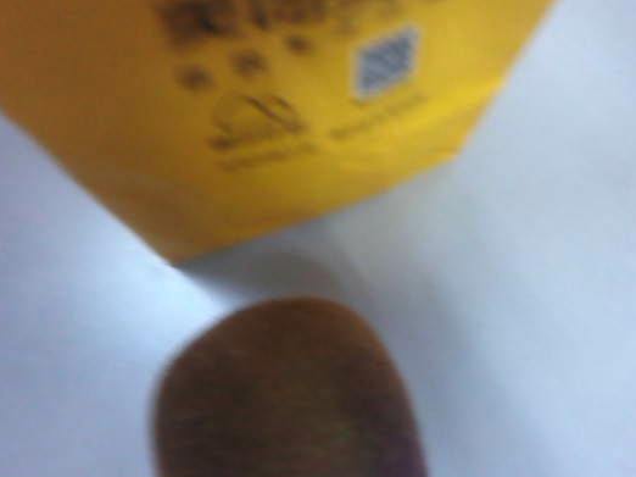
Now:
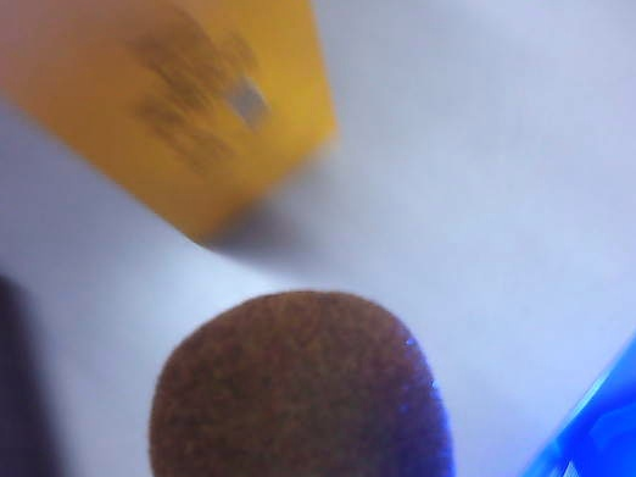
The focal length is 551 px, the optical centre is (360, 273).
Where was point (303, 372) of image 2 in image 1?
moved
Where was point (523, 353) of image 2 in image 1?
out of view
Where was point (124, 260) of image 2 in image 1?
[27, 249]
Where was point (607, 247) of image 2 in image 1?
out of view
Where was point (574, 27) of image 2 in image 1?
out of view
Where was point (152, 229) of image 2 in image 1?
[94, 212]
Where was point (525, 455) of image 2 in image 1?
out of view
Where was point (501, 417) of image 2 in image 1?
out of view
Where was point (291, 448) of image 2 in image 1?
moved
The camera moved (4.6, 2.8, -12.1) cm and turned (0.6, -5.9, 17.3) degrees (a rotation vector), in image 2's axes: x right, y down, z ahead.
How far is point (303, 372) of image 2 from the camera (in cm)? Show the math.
Match in image 1: it moved, so can't triangulate
Depth by eye ≈ 9.2 cm
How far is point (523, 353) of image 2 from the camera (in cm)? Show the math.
Match in image 1: out of view, so can't triangulate
Depth by eye ≈ 26.7 cm
